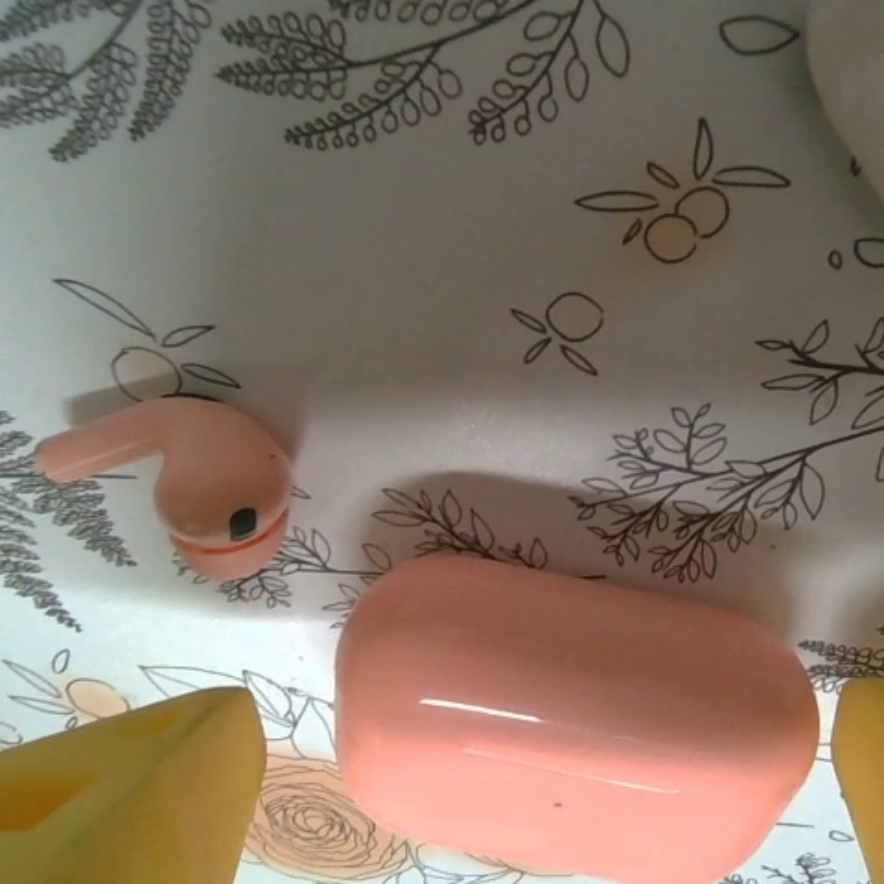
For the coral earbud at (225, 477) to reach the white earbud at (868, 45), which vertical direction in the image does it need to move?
up
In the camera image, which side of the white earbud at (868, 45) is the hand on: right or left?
left
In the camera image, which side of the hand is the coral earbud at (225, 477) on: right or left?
left
